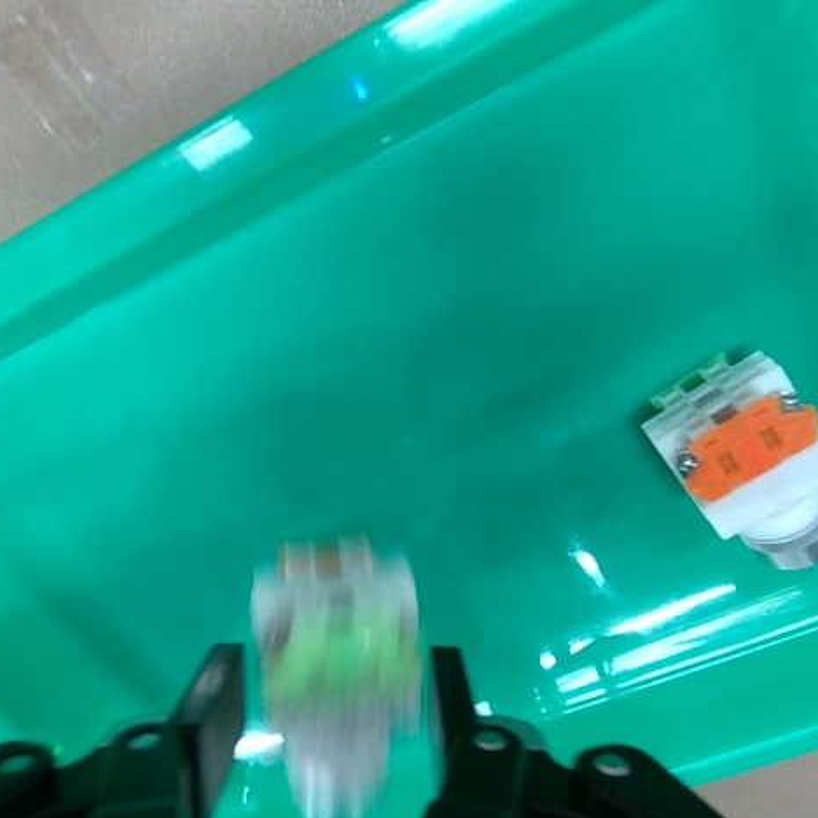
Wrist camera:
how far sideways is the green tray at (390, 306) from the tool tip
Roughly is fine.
right: 14 mm
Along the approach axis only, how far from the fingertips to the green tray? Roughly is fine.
31 mm
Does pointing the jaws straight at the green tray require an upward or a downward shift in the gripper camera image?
up
